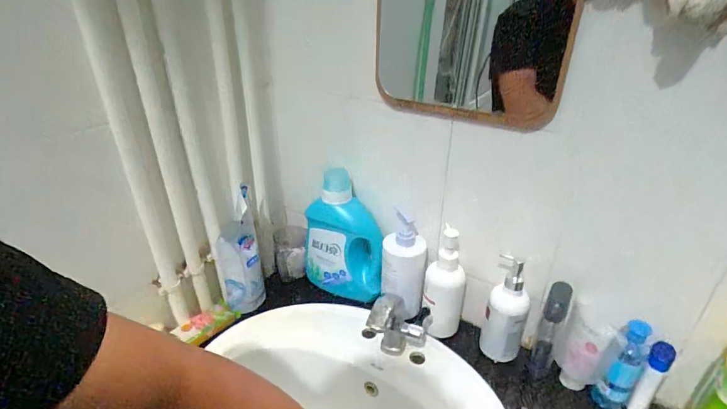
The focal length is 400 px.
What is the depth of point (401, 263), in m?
0.738
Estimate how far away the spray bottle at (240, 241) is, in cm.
78.4
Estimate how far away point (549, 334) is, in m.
0.640
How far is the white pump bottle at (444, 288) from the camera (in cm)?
71.8
